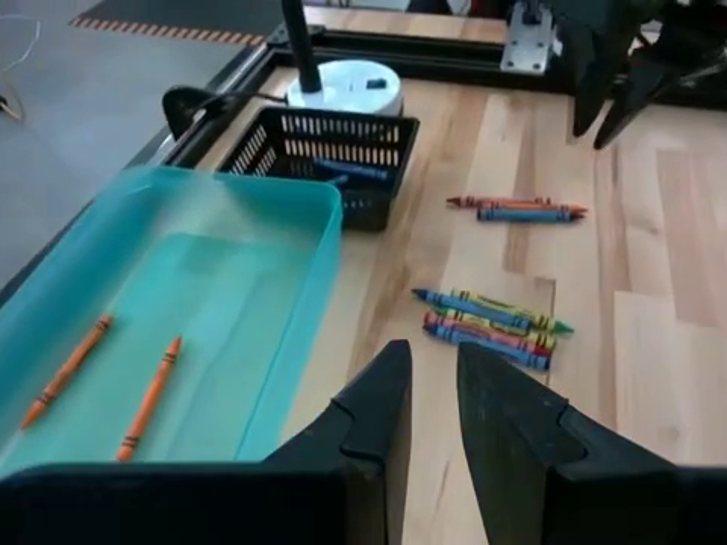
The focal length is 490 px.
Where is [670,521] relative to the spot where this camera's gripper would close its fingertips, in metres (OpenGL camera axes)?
(0.008, 0.000, 0.071)

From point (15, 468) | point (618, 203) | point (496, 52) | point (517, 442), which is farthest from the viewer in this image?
point (496, 52)

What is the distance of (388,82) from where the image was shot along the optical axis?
1.736 ft

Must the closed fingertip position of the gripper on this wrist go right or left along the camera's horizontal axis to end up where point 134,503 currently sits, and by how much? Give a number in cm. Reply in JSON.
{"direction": "left", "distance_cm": 3.3}

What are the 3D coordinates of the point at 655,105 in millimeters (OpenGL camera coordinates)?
(320, 184, -519)

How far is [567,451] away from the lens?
0.195ft

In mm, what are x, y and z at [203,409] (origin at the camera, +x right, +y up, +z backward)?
(-106, -92, -332)

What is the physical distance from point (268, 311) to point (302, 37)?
11.47 inches

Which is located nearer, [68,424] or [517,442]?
[517,442]

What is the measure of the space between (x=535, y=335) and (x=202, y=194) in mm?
285

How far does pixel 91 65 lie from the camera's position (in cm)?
252.8

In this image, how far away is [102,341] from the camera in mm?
374

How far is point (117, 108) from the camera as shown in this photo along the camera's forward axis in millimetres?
2245

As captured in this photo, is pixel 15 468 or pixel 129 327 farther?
pixel 129 327

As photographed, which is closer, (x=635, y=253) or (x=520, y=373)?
(x=520, y=373)

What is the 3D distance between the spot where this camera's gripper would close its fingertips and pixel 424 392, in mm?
228

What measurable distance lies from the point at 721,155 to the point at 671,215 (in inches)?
4.51

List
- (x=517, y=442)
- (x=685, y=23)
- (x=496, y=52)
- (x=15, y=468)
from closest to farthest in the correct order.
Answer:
(x=517, y=442) < (x=685, y=23) < (x=15, y=468) < (x=496, y=52)

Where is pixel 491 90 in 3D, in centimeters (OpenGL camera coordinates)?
(14.9, 21.1, -56.1)

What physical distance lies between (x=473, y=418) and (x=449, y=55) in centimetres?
60.5

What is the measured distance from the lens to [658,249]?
39.0 cm

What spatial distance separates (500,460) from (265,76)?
1.998ft

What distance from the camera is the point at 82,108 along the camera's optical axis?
7.432 feet

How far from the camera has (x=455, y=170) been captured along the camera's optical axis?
0.474 meters

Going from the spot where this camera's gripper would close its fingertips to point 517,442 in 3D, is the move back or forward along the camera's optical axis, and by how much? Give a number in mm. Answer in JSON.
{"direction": "back", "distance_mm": 41}

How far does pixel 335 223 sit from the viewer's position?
1.171 feet

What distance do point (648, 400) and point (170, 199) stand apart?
39.6 centimetres
